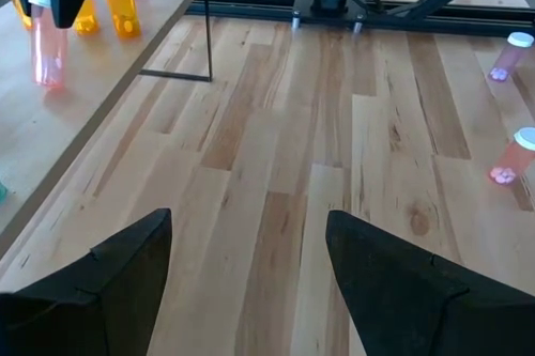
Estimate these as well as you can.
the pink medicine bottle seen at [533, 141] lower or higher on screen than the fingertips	Higher.
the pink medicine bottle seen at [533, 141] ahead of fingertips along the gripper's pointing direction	0.219 m.
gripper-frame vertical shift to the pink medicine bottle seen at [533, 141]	Down by 0.034 m.
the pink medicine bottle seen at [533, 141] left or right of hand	Right.
